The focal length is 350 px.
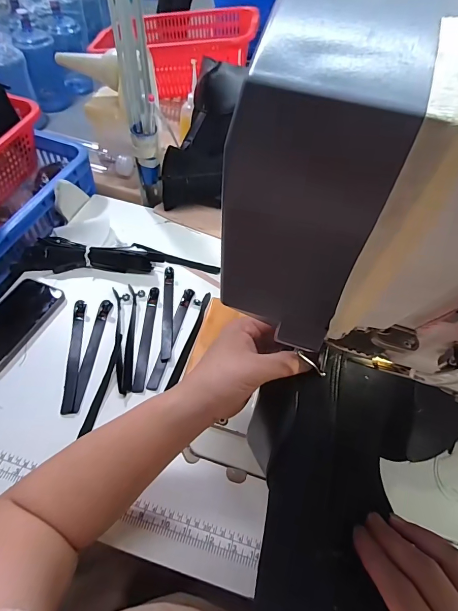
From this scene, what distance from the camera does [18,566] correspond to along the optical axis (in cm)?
24.7

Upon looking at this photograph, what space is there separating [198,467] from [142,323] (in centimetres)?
22.5

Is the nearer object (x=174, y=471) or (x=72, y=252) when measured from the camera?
(x=174, y=471)

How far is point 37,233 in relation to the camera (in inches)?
24.42

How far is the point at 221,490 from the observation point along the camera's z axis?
0.40 metres

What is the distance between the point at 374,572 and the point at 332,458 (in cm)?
7.1

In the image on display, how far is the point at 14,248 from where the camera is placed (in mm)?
564

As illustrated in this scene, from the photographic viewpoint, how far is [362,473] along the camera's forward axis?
274 mm

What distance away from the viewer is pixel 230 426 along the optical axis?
43.1cm

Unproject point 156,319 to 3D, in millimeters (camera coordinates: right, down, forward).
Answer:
(-113, 22, 540)

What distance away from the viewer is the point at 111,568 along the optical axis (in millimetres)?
449

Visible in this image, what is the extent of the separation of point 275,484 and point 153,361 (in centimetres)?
28.2

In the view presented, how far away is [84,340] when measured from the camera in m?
0.51

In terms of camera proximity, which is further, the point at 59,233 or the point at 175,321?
the point at 59,233

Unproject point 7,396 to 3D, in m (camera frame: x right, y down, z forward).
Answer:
(-0.286, 0.119, 0.445)

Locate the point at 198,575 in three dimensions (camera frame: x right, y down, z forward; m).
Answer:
(-0.032, 0.283, 0.356)

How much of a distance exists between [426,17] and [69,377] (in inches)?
19.38

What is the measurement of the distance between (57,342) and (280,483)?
384 millimetres

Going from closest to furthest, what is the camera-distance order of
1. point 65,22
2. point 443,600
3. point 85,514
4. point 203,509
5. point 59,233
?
point 443,600 < point 85,514 < point 203,509 < point 59,233 < point 65,22

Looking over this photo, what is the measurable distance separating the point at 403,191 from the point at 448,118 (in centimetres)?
2.0

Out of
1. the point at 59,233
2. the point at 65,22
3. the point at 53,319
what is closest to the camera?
the point at 53,319

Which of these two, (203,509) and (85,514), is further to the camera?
(203,509)

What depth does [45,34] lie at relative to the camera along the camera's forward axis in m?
1.97
